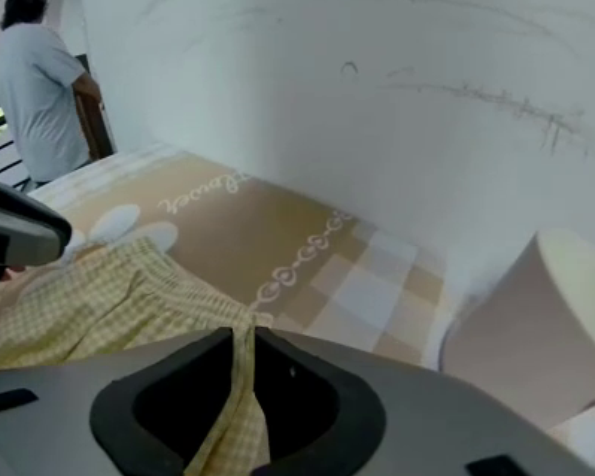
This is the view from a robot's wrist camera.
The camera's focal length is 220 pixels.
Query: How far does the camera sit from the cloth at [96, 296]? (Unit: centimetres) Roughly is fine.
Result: 13 cm
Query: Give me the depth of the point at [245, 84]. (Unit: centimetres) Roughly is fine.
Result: 23 cm
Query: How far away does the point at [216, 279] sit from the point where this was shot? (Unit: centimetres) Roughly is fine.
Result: 17 cm
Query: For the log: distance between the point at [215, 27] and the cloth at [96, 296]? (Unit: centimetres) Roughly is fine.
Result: 33 cm
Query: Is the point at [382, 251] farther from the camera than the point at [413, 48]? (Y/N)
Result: Y
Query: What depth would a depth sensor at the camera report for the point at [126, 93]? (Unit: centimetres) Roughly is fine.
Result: 44 cm
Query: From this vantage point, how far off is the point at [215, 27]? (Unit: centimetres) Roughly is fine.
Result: 20 cm
